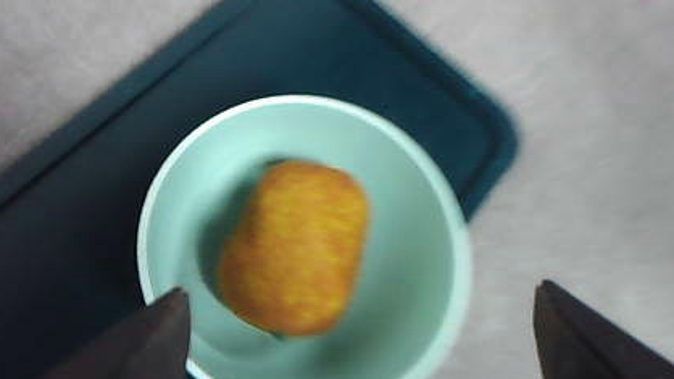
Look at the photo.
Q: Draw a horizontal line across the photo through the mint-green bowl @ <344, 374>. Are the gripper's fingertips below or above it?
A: above
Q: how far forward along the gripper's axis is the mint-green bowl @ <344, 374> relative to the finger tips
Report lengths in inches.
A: roughly 4.9 in
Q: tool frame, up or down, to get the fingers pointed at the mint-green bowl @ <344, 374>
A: down
